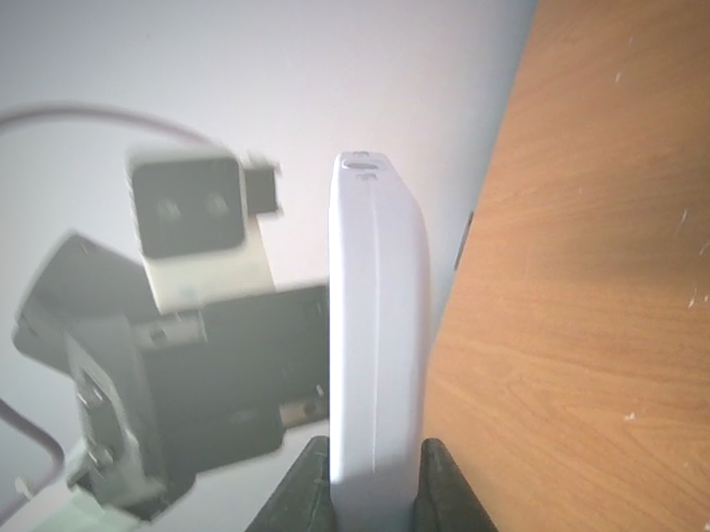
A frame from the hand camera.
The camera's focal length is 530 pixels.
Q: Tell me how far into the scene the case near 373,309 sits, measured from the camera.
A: 6.5 cm
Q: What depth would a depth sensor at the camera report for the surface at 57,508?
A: 32.4 cm
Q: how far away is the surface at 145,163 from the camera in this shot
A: 19.4 cm
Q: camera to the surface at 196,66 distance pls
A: 68.2 cm
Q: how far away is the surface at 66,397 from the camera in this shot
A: 66.1 cm
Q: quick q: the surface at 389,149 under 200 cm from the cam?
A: Yes
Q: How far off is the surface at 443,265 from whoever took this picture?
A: 75.9 cm
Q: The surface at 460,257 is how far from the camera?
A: 73.2 cm
